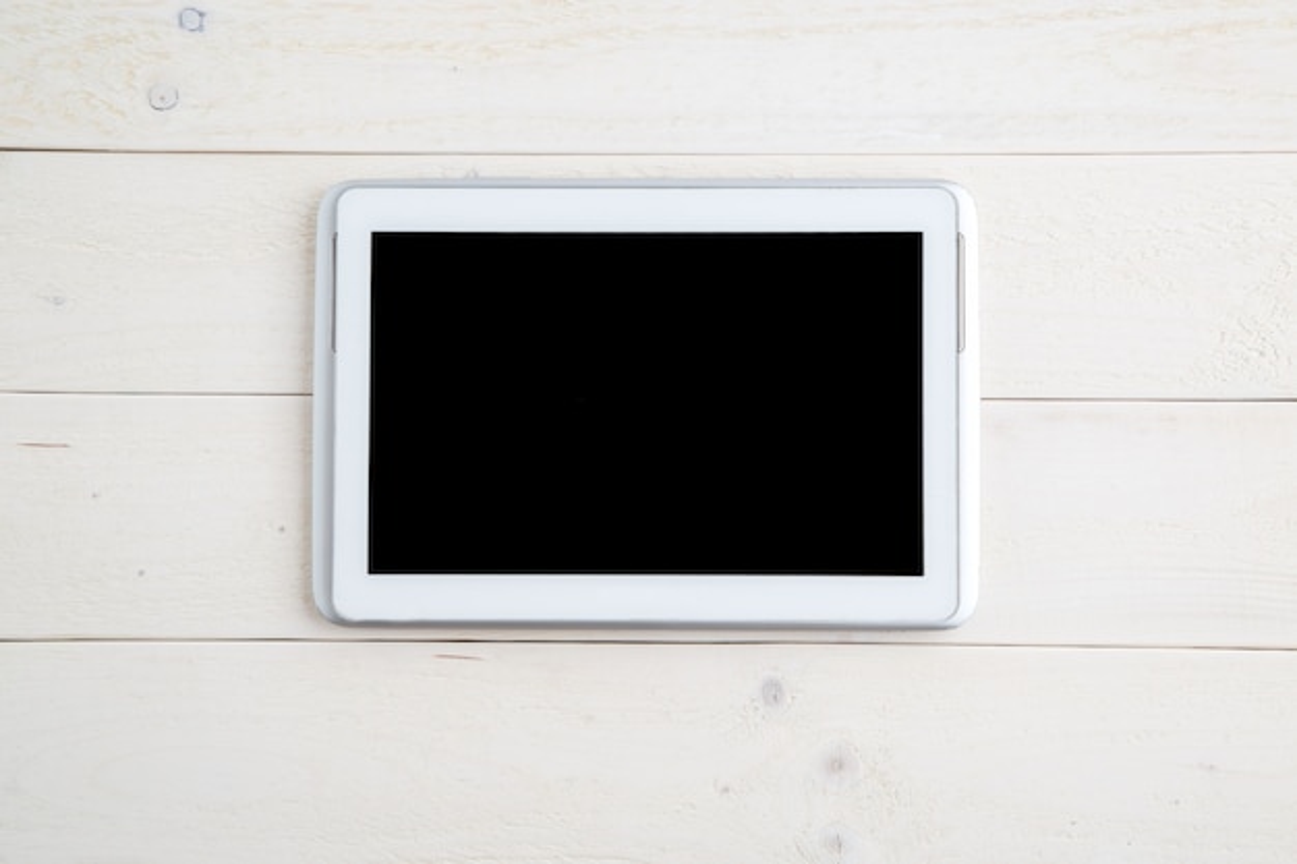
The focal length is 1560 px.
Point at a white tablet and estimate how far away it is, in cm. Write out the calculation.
Position in the image: (649, 407)
Edge pixels: (320, 400), (972, 407)
Size in pixels = sqrt((972 - 320)^2 + (407 - 400)^2) = 652 px
Actual size ≈ 25.8 cm
Depth = focal length * actual size / size in pixels = 1560 * 25.8 / 652 = 61.7 cm
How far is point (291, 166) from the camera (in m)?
0.636
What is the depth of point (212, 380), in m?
0.632
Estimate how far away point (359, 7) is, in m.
0.634
